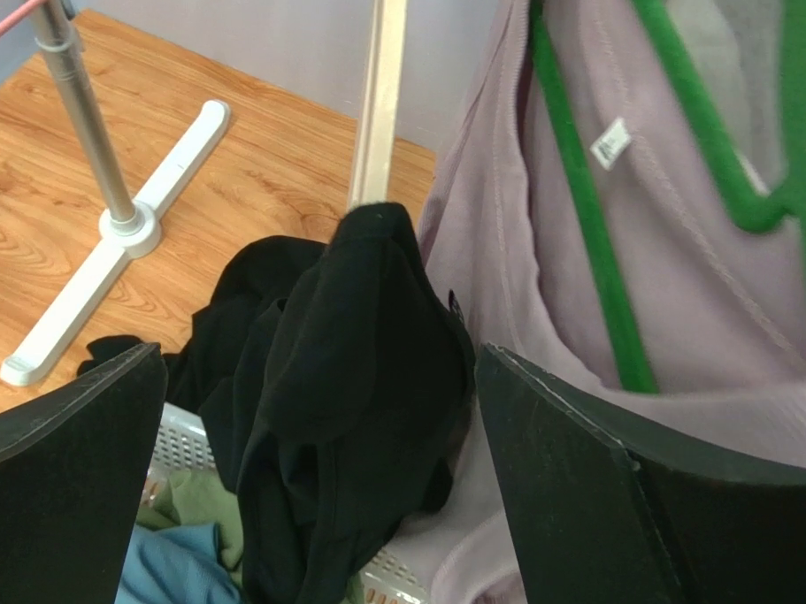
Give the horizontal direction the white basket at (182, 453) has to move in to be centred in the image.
right

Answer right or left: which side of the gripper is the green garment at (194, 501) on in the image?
left

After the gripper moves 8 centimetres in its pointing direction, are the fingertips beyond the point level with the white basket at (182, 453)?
No.

